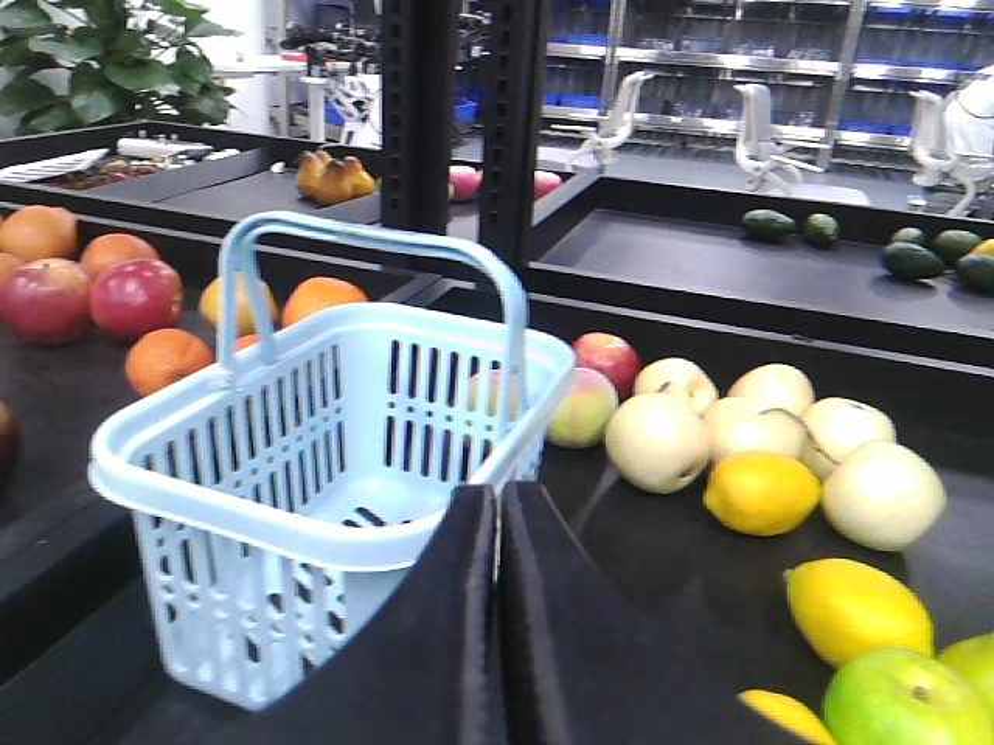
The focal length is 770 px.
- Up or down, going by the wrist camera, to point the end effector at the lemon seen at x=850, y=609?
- Down
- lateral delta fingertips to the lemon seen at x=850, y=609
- 21.4 cm right
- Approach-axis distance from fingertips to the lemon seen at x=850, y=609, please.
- ~26.9 cm
